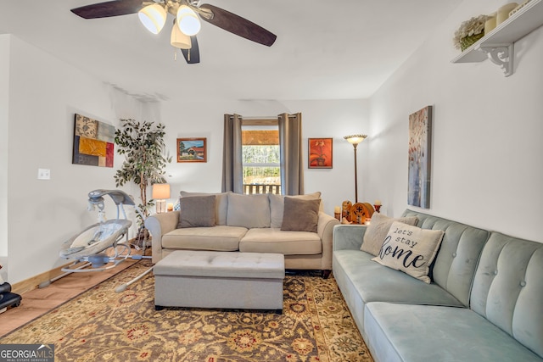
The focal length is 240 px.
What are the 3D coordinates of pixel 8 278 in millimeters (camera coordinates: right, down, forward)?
(-2393, 889, 2223)

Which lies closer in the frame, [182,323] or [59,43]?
[182,323]

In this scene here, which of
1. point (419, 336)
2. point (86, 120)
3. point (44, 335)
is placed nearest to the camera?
point (419, 336)

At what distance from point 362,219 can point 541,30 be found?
93.5 inches

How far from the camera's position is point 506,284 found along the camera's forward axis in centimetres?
113

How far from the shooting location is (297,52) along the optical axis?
2.50 metres

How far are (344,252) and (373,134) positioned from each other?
7.32ft

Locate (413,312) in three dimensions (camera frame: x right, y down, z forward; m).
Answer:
(0.72, 0.67, 1.24)

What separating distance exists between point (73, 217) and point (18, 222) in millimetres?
578

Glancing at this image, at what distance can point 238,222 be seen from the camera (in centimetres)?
325

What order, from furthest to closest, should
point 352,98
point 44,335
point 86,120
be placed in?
point 352,98
point 86,120
point 44,335

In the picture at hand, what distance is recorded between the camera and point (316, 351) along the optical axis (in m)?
1.55

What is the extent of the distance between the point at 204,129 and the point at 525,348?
4145 millimetres

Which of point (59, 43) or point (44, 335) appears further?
point (59, 43)

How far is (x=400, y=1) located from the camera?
1778mm

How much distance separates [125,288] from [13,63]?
2360 mm

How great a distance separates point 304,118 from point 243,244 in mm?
2385

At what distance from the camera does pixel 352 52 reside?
8.24 ft

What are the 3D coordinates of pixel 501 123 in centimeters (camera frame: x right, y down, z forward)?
(136, -34, 144)

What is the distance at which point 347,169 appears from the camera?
4023mm

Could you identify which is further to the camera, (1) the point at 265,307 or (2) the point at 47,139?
(2) the point at 47,139

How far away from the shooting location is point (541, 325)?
0.95 m

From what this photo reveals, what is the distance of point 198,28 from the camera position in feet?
4.60
